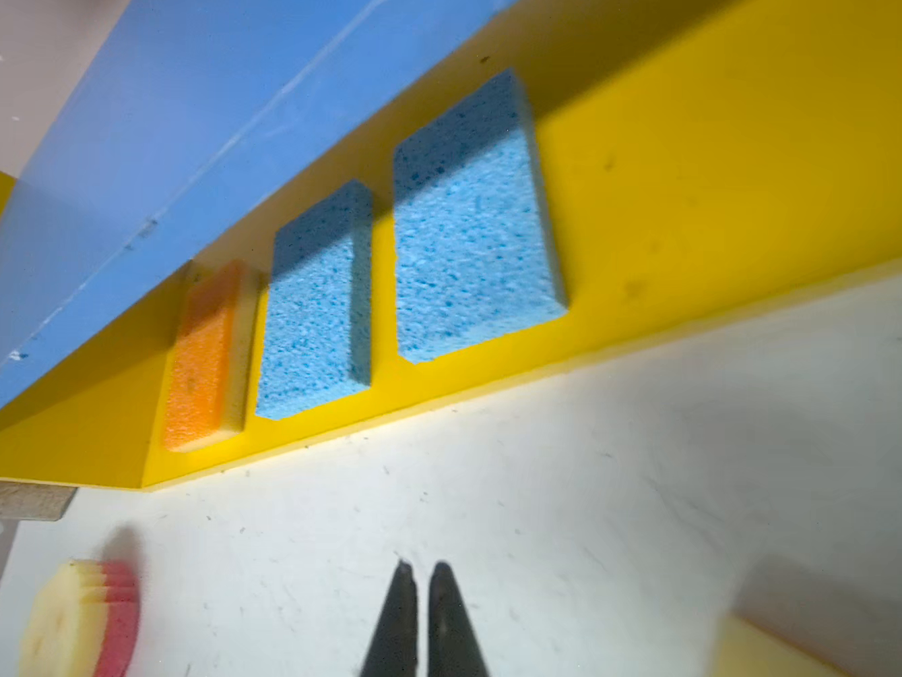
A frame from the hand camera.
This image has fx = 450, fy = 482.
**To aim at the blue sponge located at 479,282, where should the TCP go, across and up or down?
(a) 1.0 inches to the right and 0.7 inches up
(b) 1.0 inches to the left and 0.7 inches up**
a

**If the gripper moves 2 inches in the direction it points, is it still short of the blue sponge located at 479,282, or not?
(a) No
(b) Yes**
b

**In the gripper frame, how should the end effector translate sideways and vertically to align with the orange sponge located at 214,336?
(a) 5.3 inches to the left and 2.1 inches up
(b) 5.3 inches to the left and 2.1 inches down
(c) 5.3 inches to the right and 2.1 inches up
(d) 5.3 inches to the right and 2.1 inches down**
b

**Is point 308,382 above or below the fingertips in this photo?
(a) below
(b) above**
b

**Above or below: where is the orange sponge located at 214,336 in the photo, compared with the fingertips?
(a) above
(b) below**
a

